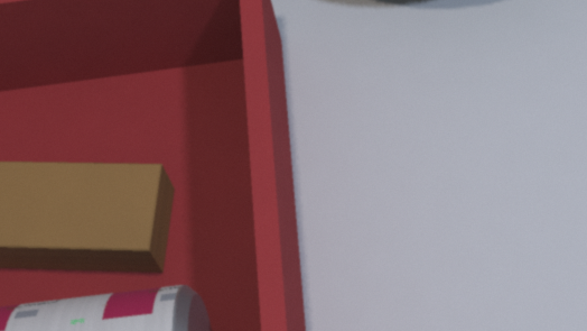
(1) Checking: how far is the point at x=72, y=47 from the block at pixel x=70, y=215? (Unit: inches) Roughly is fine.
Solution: They're about 3 inches apart.
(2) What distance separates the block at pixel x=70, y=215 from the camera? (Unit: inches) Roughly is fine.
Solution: Looks like 21 inches.
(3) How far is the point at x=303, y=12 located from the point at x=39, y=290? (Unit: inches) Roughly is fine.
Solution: Just about 7 inches.
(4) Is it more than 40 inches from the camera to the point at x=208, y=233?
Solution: no
